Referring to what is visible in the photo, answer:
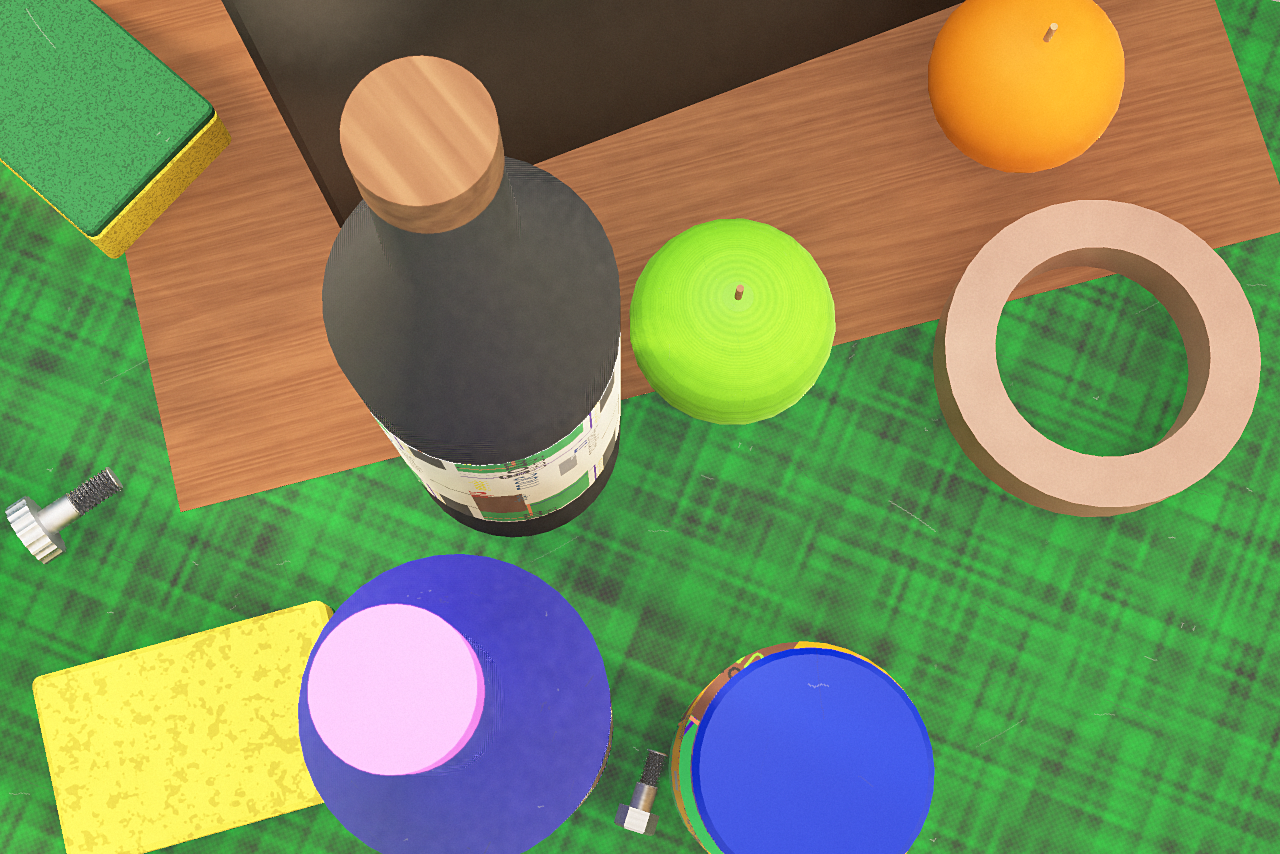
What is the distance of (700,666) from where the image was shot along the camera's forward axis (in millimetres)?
603

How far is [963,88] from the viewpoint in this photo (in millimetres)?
593

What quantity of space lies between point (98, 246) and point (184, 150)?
47mm

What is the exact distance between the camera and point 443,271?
0.362 m

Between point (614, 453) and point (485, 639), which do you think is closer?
point (485, 639)

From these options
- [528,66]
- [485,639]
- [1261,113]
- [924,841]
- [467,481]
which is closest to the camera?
[485,639]

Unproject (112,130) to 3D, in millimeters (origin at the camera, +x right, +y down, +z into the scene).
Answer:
(-186, -105, 604)

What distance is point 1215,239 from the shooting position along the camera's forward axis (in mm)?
636

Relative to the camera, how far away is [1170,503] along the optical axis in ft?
2.023

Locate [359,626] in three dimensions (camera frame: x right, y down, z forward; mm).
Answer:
(-50, 36, 305)

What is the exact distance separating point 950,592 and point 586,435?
18.3cm

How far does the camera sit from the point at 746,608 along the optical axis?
608 mm

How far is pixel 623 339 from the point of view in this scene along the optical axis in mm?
626

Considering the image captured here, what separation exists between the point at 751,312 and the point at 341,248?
176 millimetres

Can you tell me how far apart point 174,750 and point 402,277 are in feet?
0.856

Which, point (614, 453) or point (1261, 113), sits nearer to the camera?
point (614, 453)

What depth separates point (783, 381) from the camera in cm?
57.0
